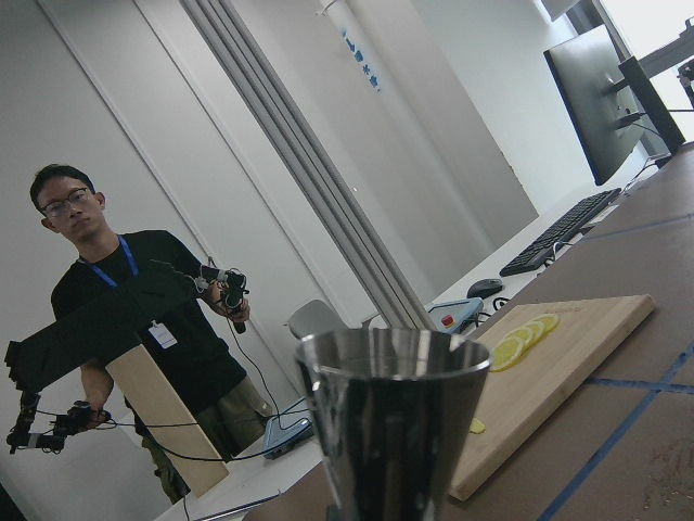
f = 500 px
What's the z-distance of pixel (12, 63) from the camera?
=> 238.5 cm
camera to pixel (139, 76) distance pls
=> 260.1 cm
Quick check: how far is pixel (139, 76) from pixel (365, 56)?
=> 119.2 cm
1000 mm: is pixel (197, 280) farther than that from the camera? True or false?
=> true
